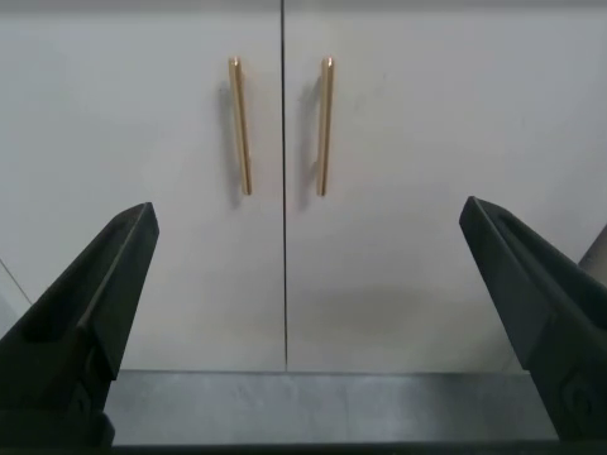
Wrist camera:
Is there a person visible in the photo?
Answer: No, there is not.
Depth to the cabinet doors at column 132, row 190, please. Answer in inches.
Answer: Roughly 16.7 inches from the viewpoint.
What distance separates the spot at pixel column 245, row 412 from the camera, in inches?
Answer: Approximately 31.3 inches.
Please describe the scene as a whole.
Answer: Two plain, light-coloured cabinet doors stand closed side by side, each with a slender gold-toned bar handle near the central seam. A gray strip runs beneath the doors. The dark fingers of a gripper extend into view from the left and right sides.
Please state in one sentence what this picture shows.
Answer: The picture shows a pair of closed, pale cabinet doors with gold-coloured bar handles, viewed between the dark fingers of a gripper.
